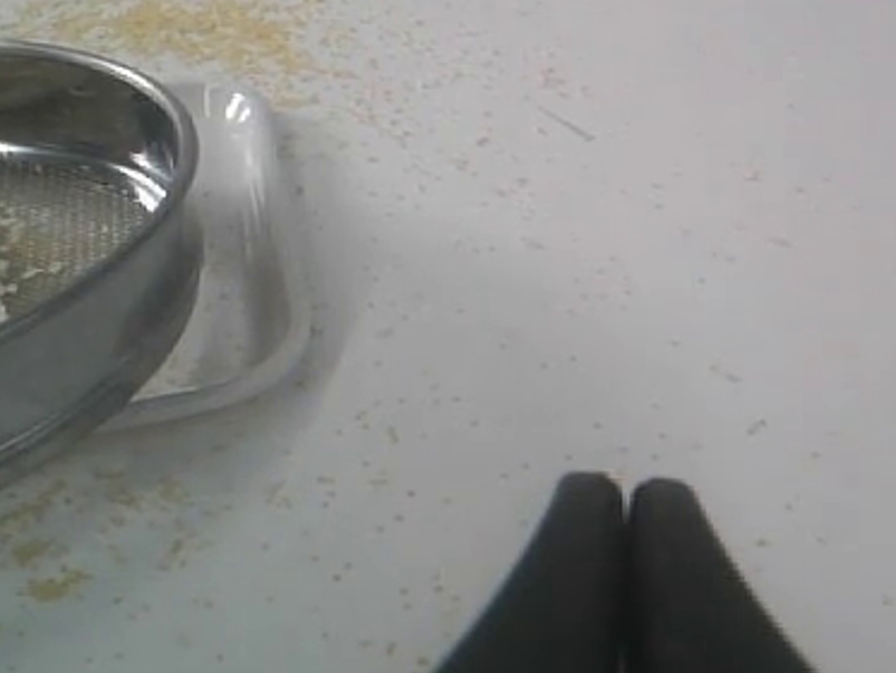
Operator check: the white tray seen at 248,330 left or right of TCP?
left
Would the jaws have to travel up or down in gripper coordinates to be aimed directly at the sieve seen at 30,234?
down
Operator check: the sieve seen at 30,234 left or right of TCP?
left
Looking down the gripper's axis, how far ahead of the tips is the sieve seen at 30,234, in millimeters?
281
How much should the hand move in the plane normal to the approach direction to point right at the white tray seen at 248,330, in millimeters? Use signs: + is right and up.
-118, -88
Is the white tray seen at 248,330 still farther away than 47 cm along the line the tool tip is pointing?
No.
